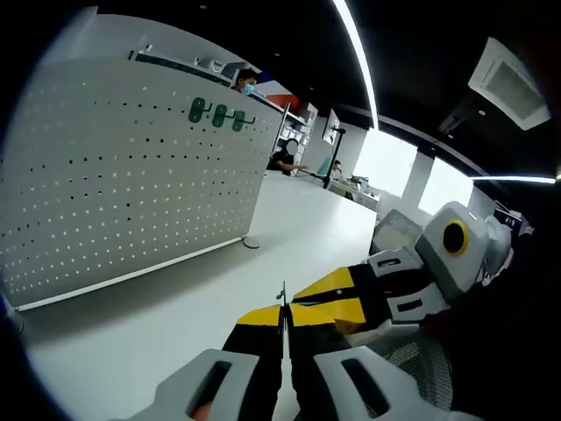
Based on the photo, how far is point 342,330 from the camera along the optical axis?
10.7 cm

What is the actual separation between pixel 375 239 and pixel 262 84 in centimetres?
389.4

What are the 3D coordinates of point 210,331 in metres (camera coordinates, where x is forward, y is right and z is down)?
(0.245, -0.117, 0.186)

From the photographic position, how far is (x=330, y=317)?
0.085m

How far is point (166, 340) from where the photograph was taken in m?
0.194

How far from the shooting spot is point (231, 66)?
2.058m

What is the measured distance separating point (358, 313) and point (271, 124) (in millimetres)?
435

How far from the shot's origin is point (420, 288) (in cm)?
12.1

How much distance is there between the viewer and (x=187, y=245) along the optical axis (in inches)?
14.50

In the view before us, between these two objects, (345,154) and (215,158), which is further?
(345,154)

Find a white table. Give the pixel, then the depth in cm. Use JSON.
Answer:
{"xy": [289, 219], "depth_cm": 81.3}

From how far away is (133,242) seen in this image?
0.250m

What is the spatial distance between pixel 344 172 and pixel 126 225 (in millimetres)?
5613

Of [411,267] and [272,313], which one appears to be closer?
[272,313]

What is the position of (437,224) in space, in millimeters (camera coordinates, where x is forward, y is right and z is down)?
(116, 131, 6)

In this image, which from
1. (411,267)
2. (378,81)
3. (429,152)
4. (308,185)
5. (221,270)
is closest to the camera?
(411,267)

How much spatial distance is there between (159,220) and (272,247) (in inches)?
13.53

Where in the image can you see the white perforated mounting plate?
(114, 184)

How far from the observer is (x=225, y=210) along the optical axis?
43.0 cm
